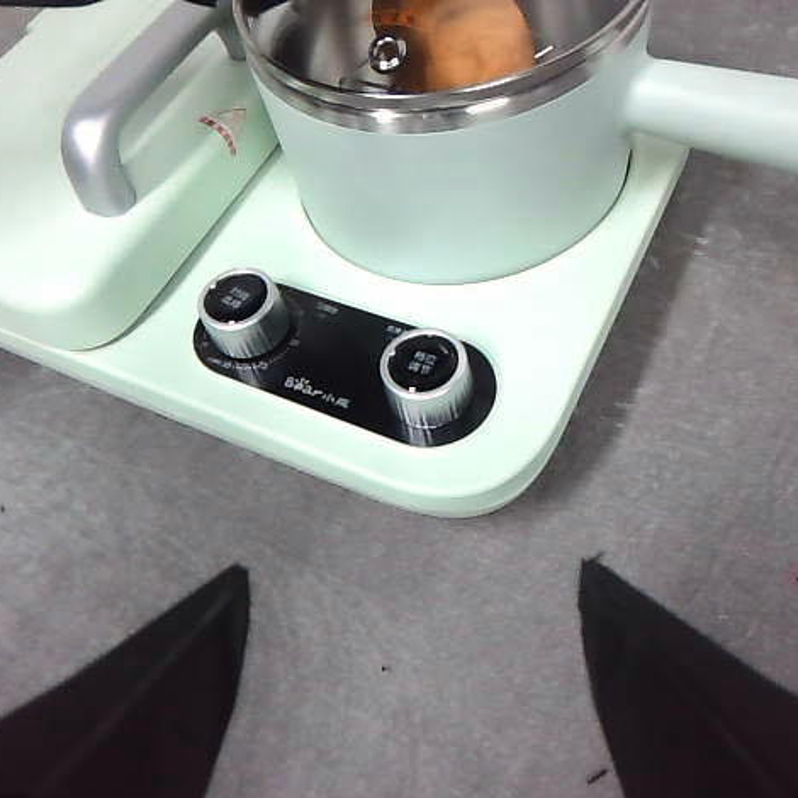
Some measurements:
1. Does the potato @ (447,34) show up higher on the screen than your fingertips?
Yes
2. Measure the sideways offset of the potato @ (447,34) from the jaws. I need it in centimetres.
1.4 cm right
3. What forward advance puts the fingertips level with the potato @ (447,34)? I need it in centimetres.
Around 21.0 cm
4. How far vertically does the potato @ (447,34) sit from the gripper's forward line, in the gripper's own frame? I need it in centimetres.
9.7 cm up
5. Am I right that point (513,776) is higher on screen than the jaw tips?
No
